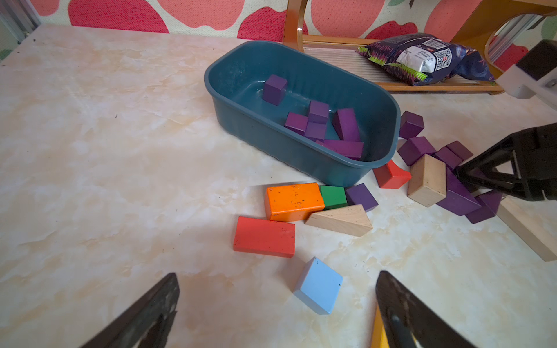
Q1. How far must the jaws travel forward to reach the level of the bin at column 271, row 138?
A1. 16.0 centimetres.

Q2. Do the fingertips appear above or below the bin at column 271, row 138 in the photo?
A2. Below.

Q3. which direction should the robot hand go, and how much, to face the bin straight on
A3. Left by 0.5 centimetres and up by 1.5 centimetres.

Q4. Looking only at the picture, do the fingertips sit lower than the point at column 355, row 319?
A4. No.

